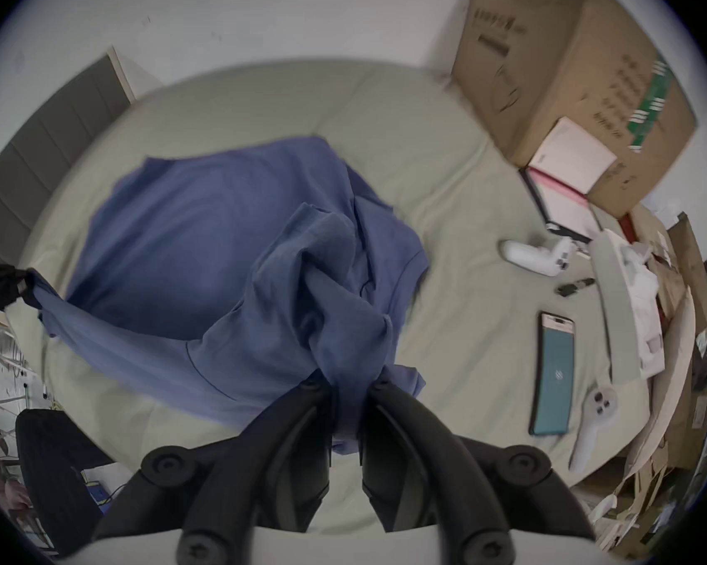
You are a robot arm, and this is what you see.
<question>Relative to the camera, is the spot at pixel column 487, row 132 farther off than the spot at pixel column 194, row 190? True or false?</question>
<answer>True</answer>
